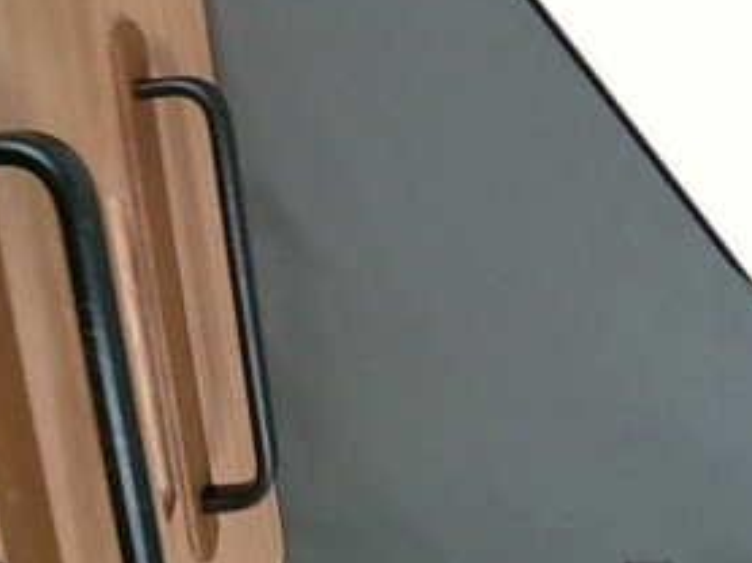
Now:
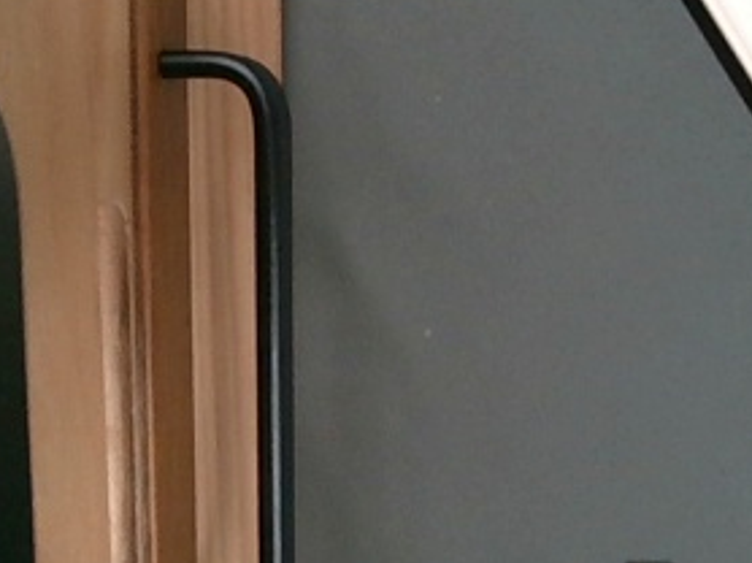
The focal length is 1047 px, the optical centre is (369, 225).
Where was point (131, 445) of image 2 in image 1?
[151, 354]
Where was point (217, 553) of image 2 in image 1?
[216, 428]
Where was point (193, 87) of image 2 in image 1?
[159, 104]
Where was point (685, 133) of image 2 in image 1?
[524, 79]
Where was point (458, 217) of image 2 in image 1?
[362, 162]
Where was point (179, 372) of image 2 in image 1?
[175, 302]
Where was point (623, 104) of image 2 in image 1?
[475, 61]
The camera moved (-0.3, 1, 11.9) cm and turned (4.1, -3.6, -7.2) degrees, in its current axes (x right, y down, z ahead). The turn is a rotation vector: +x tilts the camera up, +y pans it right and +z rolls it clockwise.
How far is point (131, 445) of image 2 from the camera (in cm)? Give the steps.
Same point in image 1: (151, 354)
Lens distortion: small
Without the rotation = (151, 354) rotated by (-4.1, 3.6, 7.2) degrees = (198, 404)
Parallax in x = 198 − 131 = 67 px
Pixels from centre = 198 − 369 = -171 px
Depth = (focal length × move right − pixels from centre × move ahead) ÷ parallax = (1047 × (-0.3) − (-171) × 11.9) ÷ 67 = (-314.1 − (-2034.9)) ÷ 67 = 1720.8 ÷ 67 = 25.7 cm
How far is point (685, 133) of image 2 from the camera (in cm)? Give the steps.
Same point in image 1: (524, 79)
Lens distortion: small
Without the rotation = (524, 79) rotated by (-4.1, 3.6, 7.2) degrees = (603, 178)
Parallax in x = 603 − 685 = -82 px
Pixels from centre = 603 − 369 = 234 px
Depth = (focal length × move right − pixels from centre × move ahead) ÷ parallax = (1047 × (-0.3) − 234 × 11.9) ÷ (-82) = (-314.1 − 2784.6) ÷ (-82) = -3098.7 ÷ (-82) = 37.8 cm
